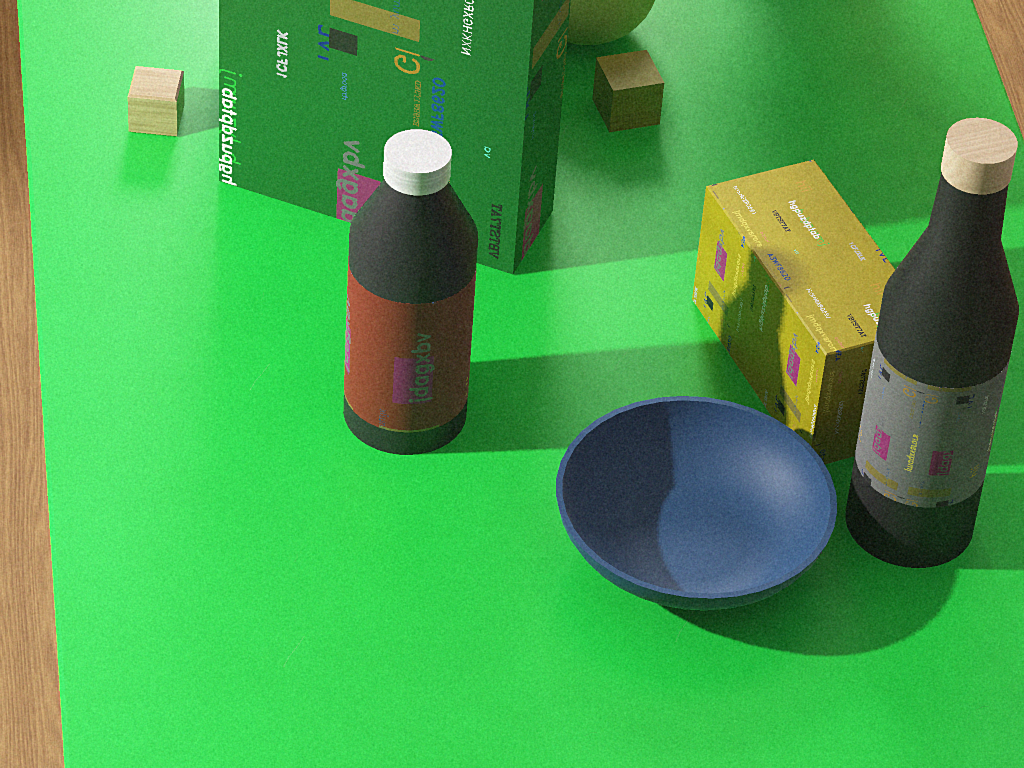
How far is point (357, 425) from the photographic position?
169.3 cm

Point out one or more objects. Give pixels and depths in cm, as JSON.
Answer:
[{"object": "box", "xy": [794, 298], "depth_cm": 167.4}, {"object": "bottle", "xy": [939, 364], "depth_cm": 157.0}]

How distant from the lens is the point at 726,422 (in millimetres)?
1685

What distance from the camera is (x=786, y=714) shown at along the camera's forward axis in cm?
159.0

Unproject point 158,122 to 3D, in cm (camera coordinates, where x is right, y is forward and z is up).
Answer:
(-18.0, 184.2, 13.3)

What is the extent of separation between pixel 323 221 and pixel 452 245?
203 mm

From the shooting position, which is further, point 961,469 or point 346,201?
point 346,201

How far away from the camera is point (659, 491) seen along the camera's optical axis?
167.9cm

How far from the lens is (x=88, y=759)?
60.98 inches

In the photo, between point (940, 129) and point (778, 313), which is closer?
point (778, 313)

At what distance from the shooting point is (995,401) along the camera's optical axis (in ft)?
5.253

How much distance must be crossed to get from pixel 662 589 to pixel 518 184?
249 mm

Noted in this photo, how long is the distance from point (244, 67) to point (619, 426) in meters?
0.267

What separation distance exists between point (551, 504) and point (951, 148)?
0.277 m

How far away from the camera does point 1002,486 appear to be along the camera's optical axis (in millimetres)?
1700

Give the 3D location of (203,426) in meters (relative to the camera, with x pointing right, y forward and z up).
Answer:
(-0.145, 1.699, -0.020)

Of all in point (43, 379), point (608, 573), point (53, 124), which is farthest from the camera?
point (53, 124)

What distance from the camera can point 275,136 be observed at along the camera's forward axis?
178.9 centimetres
